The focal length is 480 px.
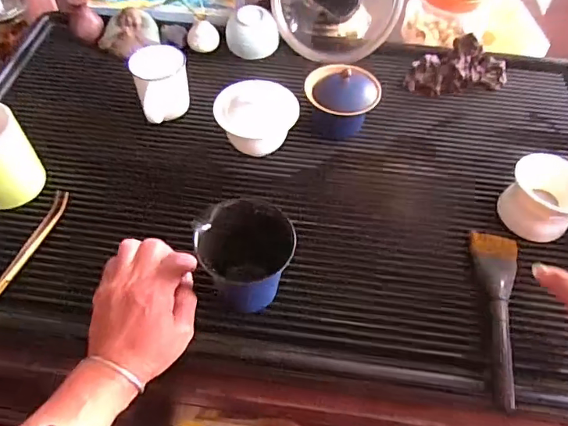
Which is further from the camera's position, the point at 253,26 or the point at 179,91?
the point at 253,26

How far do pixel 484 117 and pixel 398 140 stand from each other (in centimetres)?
12.1

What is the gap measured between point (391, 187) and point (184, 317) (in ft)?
1.134

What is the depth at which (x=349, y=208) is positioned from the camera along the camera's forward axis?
655 mm

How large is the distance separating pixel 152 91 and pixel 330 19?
0.387 metres

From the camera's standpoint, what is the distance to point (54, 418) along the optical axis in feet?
1.079

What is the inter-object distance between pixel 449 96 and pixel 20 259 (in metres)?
0.548

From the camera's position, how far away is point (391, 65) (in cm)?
65.7

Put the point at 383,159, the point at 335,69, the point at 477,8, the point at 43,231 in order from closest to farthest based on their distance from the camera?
the point at 43,231
the point at 335,69
the point at 383,159
the point at 477,8

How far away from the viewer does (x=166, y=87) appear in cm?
55.6

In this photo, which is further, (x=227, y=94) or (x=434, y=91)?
(x=434, y=91)

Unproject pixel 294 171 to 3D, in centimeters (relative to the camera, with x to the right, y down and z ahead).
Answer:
(1.5, -5.6, 64.4)

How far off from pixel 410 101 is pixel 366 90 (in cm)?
10.3

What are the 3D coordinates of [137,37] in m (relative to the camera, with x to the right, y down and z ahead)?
(-0.198, -0.235, 0.641)

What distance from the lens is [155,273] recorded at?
0.404 meters

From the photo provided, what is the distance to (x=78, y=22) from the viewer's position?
644 millimetres

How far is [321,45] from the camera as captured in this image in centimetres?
80.8

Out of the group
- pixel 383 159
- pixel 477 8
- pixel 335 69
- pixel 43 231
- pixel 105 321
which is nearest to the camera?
pixel 105 321

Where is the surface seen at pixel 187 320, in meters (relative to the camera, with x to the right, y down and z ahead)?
(-0.083, 0.093, 0.408)

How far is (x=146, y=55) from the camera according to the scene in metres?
0.543

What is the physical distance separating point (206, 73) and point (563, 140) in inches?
19.09

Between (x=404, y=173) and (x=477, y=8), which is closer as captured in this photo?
(x=404, y=173)

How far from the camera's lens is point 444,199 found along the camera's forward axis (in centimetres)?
63.3
